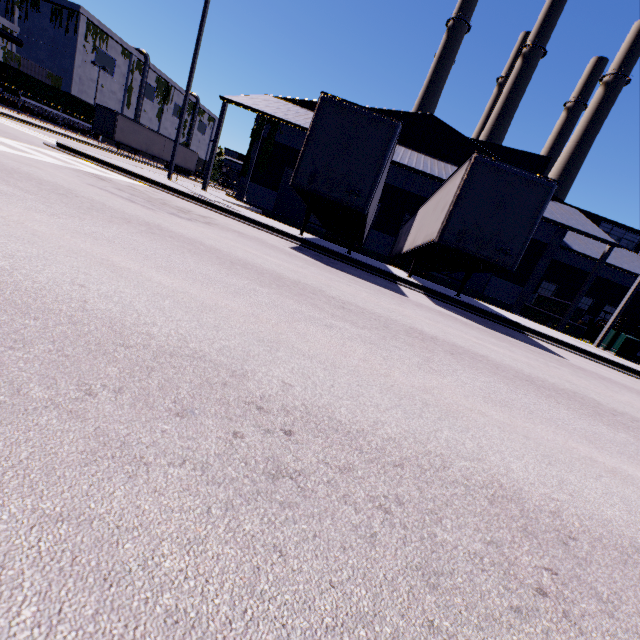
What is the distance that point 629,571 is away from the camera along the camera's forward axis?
168 cm

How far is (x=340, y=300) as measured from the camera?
5.47m

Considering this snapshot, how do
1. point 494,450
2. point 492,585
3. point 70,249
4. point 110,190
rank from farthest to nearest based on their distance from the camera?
point 110,190, point 70,249, point 494,450, point 492,585

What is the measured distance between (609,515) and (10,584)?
10.1 ft

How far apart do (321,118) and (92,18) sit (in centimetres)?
5955

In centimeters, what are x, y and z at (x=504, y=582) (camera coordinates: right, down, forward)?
(77, 110, 134)

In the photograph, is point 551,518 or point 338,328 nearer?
point 551,518

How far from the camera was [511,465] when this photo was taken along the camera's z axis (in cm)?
228

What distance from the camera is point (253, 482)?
135cm

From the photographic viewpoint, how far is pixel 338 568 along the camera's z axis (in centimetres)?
114

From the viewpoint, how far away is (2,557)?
0.84 meters

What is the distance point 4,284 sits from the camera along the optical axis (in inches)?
82.0

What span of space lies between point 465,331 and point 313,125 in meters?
7.60

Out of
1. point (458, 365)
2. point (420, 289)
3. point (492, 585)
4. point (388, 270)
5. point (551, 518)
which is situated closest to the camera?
point (492, 585)

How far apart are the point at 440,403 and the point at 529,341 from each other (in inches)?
361

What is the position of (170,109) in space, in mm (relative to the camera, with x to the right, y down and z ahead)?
(-31097, -43786, 66562)

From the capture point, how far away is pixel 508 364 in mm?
5578

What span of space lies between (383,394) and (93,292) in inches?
94.2

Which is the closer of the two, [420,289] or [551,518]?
[551,518]

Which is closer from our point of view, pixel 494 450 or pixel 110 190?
pixel 494 450

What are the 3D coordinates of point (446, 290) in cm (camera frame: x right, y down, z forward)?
(595, -139, 1506)

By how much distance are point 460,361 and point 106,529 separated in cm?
444

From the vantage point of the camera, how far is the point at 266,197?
25.8 metres
